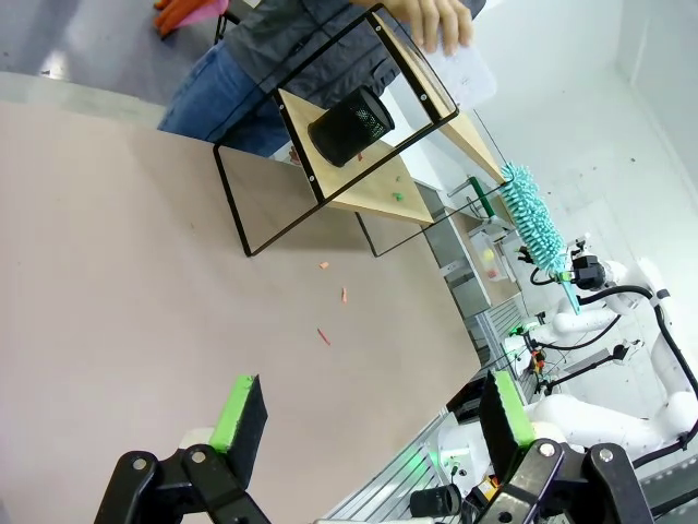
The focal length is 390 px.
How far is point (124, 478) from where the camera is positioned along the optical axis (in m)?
0.076

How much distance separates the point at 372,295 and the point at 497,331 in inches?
70.46

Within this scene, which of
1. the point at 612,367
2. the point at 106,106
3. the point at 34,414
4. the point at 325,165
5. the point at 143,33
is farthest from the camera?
the point at 612,367

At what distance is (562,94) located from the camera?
11.713 ft

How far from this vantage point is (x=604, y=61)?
3.037m

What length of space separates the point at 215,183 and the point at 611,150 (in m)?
4.154

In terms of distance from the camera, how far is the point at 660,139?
3008 millimetres

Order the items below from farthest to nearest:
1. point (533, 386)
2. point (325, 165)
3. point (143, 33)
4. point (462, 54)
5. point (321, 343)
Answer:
point (533, 386) > point (143, 33) > point (321, 343) > point (325, 165) > point (462, 54)

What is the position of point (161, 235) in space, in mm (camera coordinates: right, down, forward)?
(-260, -63, 478)

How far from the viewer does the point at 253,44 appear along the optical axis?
2.023ft

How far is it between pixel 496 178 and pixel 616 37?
11.904ft

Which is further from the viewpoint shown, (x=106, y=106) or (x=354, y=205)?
(x=106, y=106)

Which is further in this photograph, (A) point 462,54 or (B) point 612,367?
(B) point 612,367

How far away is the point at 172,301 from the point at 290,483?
273 mm

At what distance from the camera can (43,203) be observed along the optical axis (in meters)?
0.346

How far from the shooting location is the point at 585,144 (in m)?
3.501

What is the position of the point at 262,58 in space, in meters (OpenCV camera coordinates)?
(-0.176, -0.414, 0.634)

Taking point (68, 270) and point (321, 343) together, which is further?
point (321, 343)

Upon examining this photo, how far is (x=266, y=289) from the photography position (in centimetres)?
59.4

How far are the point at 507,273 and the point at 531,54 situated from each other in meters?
1.949

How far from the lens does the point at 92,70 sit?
4.864 ft

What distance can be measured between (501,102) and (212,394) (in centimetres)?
397.7

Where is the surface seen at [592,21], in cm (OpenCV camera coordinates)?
(201.6, -223.3, 240.0)
